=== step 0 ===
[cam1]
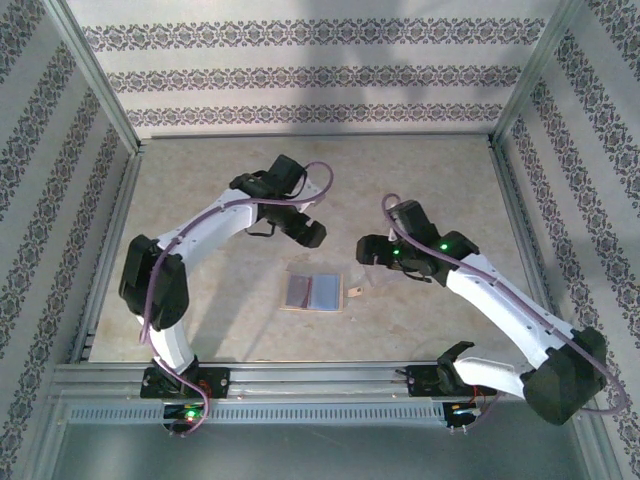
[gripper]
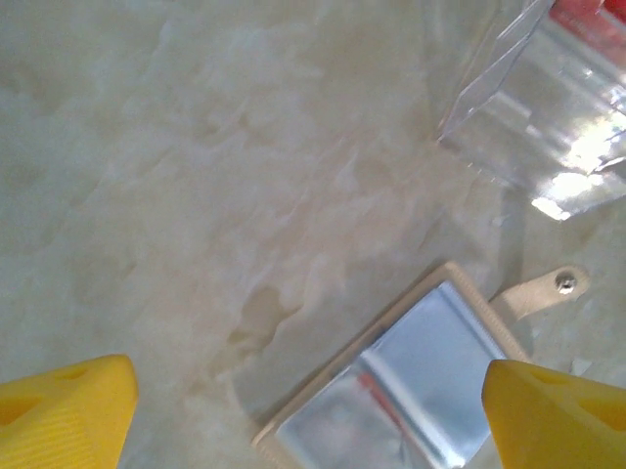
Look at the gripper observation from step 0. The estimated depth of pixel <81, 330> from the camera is 20.4 cm.
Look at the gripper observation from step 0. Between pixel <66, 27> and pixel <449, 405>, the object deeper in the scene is pixel <449, 405>.
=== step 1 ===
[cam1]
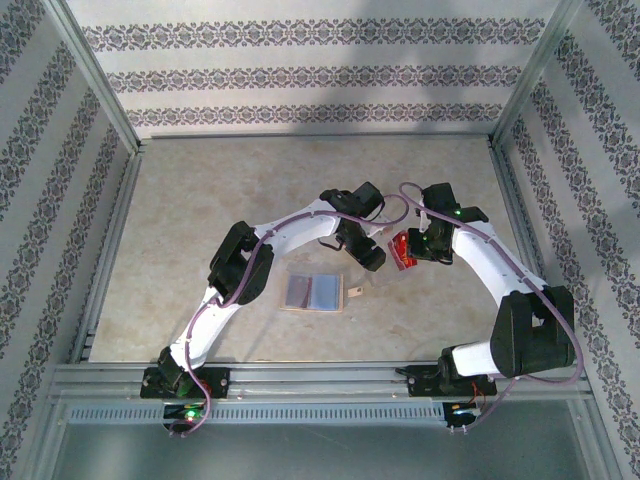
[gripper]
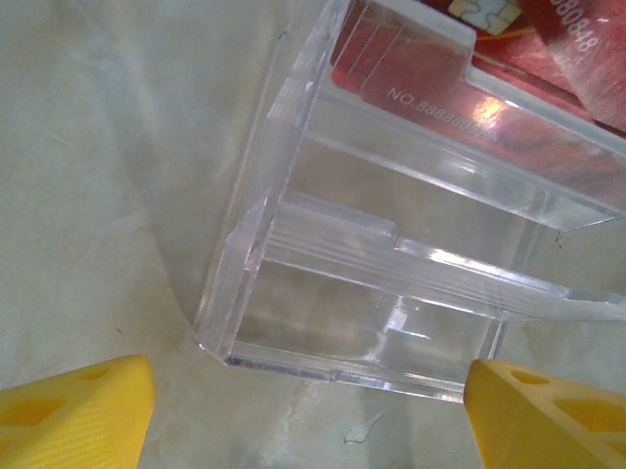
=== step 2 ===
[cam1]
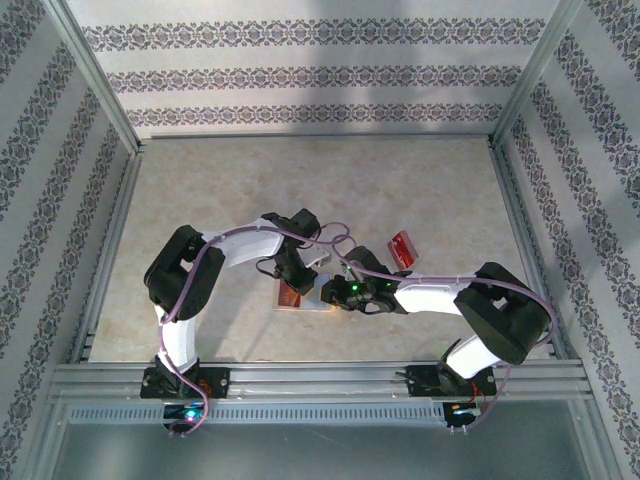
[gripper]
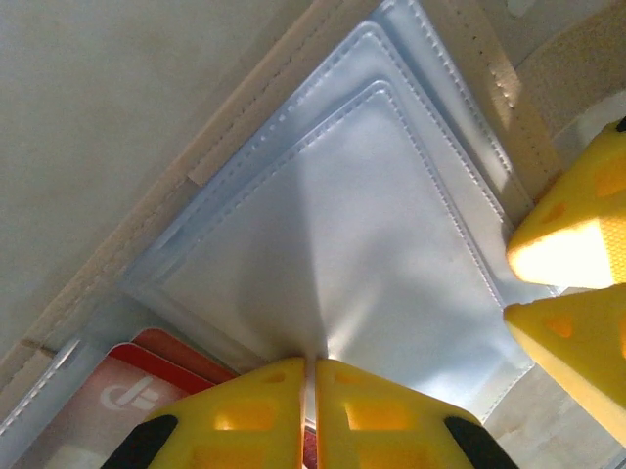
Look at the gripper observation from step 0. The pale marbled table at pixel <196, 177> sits 21.2 cm from the camera.
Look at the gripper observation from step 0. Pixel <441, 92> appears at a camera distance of 23.5 cm.
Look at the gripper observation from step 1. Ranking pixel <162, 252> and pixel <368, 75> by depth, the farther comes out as pixel <162, 252>.
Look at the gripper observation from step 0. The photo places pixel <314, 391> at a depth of 22.4 cm.
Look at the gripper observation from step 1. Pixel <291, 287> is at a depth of 12.0 cm.
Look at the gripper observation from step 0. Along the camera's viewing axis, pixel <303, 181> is 22.2 cm out.
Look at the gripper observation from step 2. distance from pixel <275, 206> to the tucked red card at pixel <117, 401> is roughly 5.4 cm
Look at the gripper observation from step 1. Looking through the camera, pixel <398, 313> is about 13.0 cm away.
